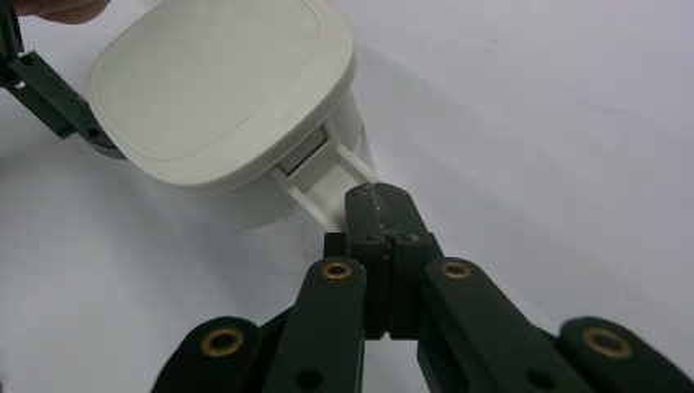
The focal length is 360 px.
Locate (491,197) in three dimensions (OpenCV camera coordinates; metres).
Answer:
(0.076, 0.001, 0.187)

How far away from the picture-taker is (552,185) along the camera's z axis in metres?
0.182

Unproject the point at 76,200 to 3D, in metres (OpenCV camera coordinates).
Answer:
(-0.196, 0.003, 0.256)

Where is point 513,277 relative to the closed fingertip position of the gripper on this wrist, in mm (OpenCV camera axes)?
(70, 32, 55)

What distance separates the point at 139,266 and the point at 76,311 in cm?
4.6

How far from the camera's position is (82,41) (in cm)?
34.4

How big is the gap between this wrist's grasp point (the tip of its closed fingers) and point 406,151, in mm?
108

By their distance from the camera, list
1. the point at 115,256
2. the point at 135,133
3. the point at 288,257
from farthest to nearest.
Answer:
the point at 115,256 > the point at 288,257 > the point at 135,133

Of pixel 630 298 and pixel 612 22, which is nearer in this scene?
pixel 630 298

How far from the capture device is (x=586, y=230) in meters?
0.169

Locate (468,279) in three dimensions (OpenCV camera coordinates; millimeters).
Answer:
(24, 16, 70)

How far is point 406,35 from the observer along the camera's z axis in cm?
25.5

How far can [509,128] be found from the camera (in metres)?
0.203

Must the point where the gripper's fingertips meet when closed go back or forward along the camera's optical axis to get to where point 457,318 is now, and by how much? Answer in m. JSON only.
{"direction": "back", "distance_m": 0.054}

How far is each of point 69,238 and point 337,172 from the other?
235mm

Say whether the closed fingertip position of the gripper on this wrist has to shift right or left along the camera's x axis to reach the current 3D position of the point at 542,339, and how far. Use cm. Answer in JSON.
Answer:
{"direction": "right", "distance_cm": 2.1}

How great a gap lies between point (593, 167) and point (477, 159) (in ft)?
0.186

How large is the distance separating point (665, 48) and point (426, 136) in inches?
5.69

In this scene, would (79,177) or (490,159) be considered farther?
(79,177)

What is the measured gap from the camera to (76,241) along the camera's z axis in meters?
0.239

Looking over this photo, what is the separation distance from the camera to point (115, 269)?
22.1 centimetres

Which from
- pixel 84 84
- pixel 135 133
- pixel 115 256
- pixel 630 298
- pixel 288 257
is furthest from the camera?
pixel 84 84

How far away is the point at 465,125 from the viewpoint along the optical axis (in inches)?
8.28

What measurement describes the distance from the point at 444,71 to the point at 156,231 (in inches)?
8.40

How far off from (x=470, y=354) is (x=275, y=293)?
151 millimetres

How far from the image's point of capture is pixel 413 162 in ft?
0.679

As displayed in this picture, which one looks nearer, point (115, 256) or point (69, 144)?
point (115, 256)
